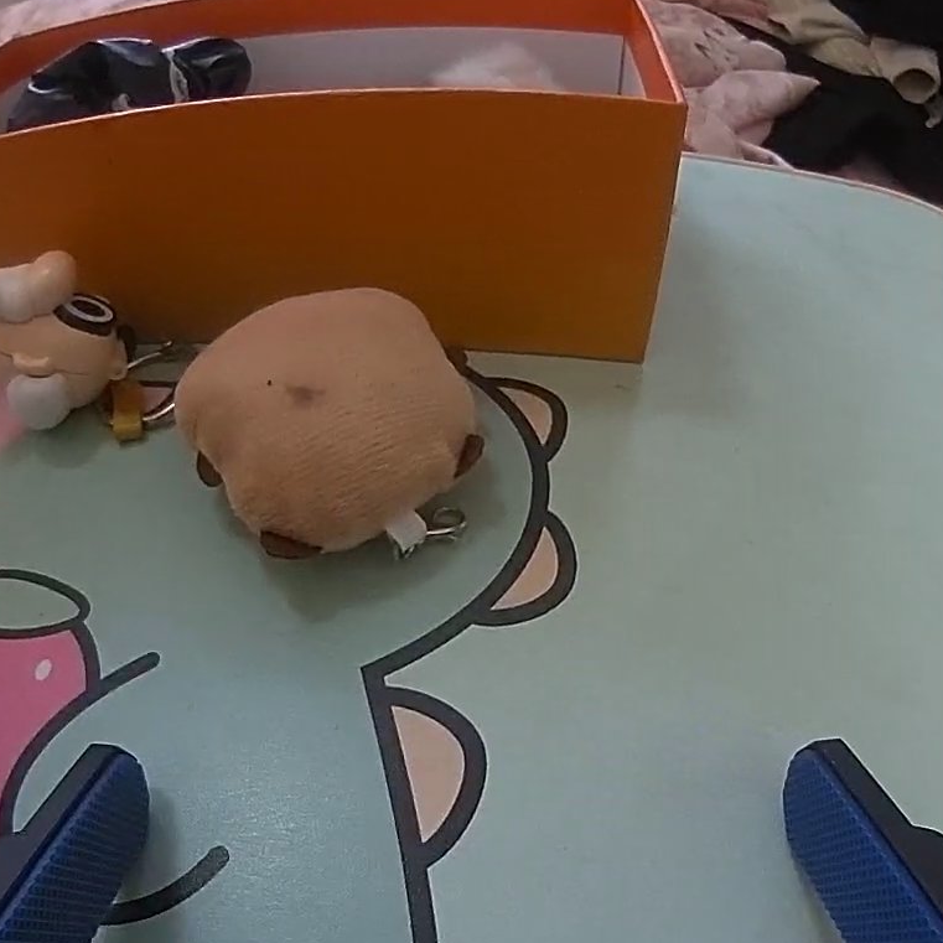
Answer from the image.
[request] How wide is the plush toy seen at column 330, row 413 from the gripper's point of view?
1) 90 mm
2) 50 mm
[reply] 2
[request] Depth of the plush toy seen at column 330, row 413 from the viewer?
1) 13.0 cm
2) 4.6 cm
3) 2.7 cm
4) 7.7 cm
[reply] 1
